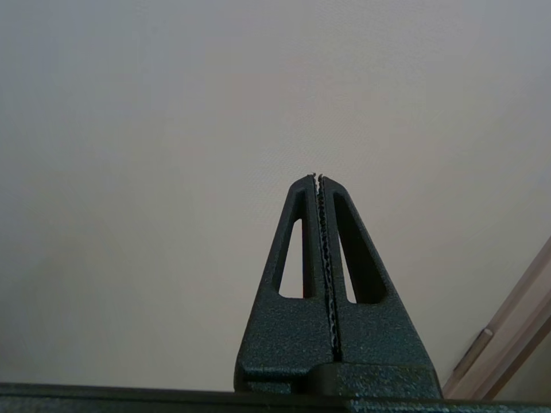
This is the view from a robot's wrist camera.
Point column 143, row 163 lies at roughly 463 millimetres from the camera.
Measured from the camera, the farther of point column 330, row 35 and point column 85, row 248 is point column 85, row 248.
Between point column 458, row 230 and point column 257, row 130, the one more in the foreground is point column 257, row 130.
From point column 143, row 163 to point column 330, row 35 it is 267 millimetres.
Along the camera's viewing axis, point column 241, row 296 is 590 millimetres out.
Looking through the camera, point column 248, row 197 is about 493 millimetres away.
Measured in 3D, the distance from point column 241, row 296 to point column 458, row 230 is 341 millimetres.
